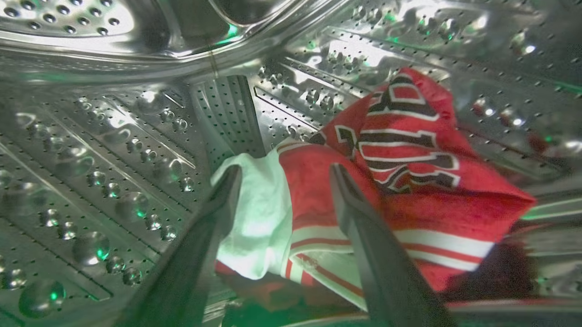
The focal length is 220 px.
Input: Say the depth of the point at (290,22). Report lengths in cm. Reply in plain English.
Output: From where the picture was taken, the point at (290,22) is about 26.8 centimetres away.
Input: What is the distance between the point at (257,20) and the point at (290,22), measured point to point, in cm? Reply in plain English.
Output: The 3D distance between the point at (257,20) and the point at (290,22) comes to 4.0 centimetres.
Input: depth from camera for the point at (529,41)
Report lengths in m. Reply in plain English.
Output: From the lens, the point at (529,41) is about 0.191 metres away.
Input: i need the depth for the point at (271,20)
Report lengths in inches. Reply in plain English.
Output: In this image, the depth of the point at (271,20) is roughly 10.5 inches.
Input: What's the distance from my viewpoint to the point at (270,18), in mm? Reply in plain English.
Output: The distance from the camera to the point at (270,18) is 265 millimetres.
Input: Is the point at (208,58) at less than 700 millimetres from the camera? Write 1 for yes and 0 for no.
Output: 1
